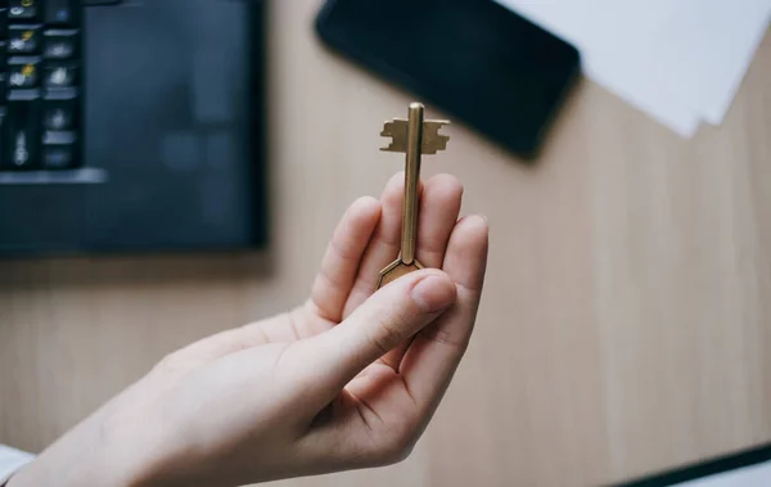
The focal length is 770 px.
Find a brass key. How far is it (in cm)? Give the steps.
Pixel: (413, 148)
Edges: (400, 276), (419, 103)
Apparent size = √((419 − 400)² + (276 − 103)²) = 174 px
True size ≈ 6.2 cm
Depth = focal length × true size ÷ apparent size = 770 × 6.2 ÷ 174 = 27.4 cm
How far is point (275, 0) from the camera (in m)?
0.37
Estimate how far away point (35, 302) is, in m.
0.35
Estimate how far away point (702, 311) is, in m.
0.38
